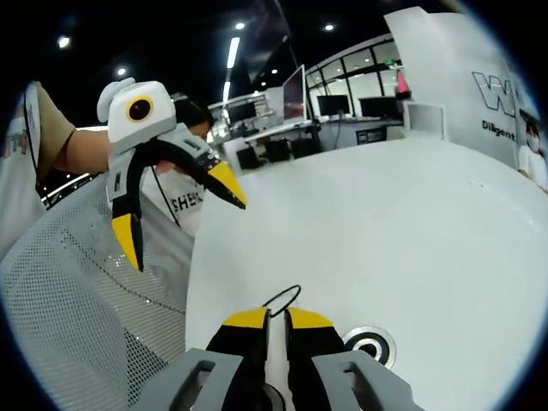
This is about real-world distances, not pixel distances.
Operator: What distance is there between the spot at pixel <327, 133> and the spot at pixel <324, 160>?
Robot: 68.2 inches
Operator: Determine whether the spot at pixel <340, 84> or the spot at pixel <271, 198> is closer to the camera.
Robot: The spot at pixel <271, 198>
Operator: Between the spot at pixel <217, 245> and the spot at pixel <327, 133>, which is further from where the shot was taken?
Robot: The spot at pixel <327, 133>
